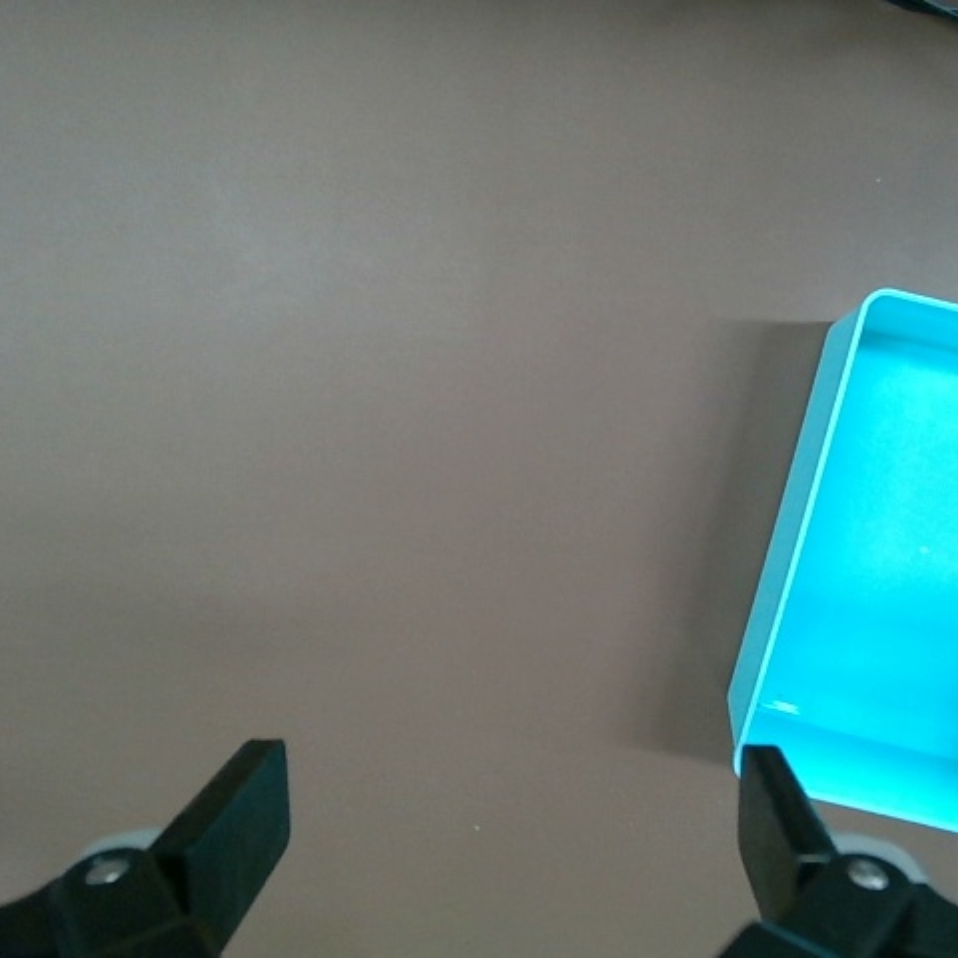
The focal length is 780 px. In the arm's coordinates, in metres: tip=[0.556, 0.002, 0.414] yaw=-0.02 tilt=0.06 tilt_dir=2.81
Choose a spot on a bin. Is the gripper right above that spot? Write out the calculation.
Bin: pixel (789, 577)
Where the gripper would land: (585, 507)
Gap right in the image ~ 0.129 m
Gap up in the image ~ -0.031 m
Image right, in the arm's axes = (cos(yaw), sin(yaw)) = (cos(-0.02), sin(-0.02)) = (1.000, -0.020)
Image up, in the arm's axes = (-sin(yaw), cos(yaw)) = (0.020, 1.000)
Move = gap right * image right + gap up * image up = 0.129 * (1.000, -0.020) + (-0.031) * (0.020, 1.000) = (0.128, -0.034) m
Target = tip + move = (0.556, 0.002) + (0.128, -0.034) = (0.684, -0.032) m
Distance to move = sqrt(0.128**2 + (-0.034)**2) = 0.132 m
Lined up (within 0.02 m)? 0.132 >= 0.02, so no
